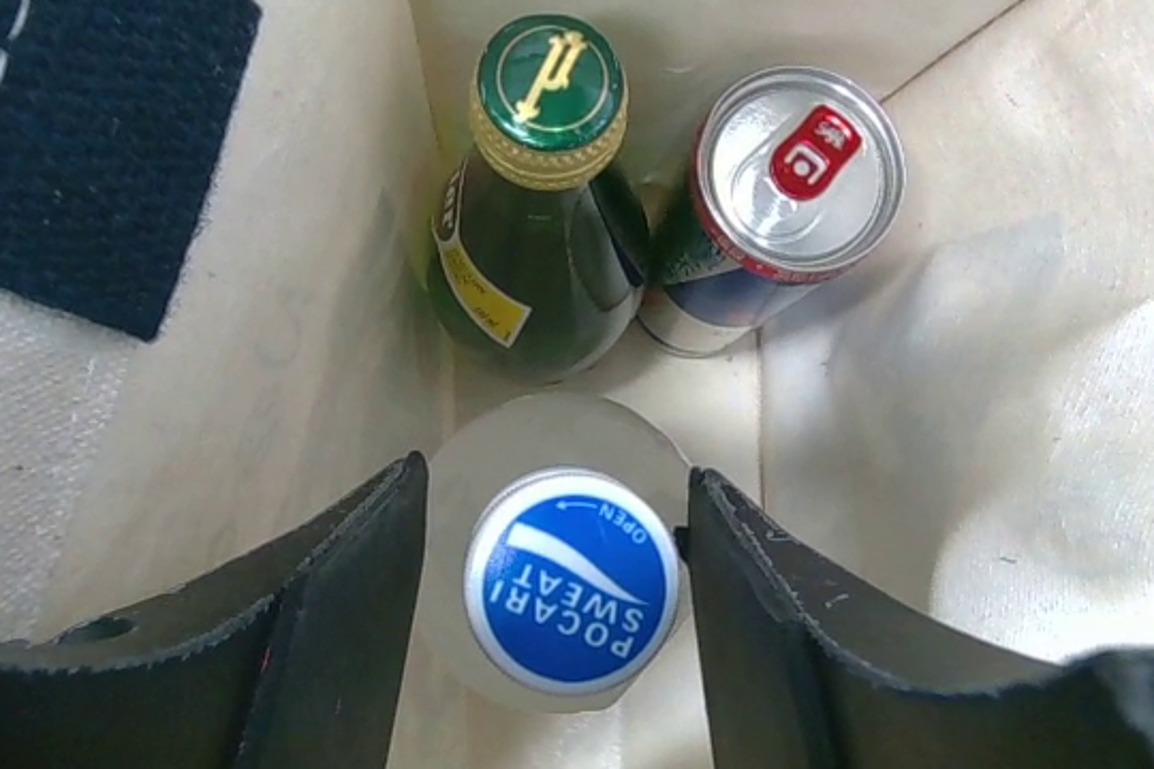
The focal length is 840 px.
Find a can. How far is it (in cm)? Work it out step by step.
Position in the image: (789, 197)
Opposite edges: (685, 184), (862, 258)
Size in the image = sqrt((862 - 685)^2 + (258 - 184)^2) = 192 px
True size: about 4.6 cm
Depth = focal length * true size / size in the image = 840 * 4.6 / 192 = 20.1 cm
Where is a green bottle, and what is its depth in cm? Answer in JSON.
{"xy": [541, 227], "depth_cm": 18.2}
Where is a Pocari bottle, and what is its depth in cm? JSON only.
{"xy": [556, 575], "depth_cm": 11.0}
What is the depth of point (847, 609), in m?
0.084
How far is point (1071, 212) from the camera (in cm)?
16.8
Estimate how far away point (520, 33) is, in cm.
14.0
